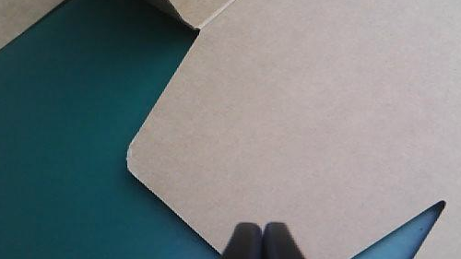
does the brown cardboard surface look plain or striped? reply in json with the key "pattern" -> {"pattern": "plain"}
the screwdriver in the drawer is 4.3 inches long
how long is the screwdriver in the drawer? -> the screwdriver in the drawer is 4.3 inches long.
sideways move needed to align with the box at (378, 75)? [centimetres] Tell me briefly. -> Looks like 7.4 centimetres right.
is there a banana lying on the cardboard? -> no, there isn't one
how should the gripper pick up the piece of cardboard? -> pinch it gently by a free edge so it doesn't bend or crease.
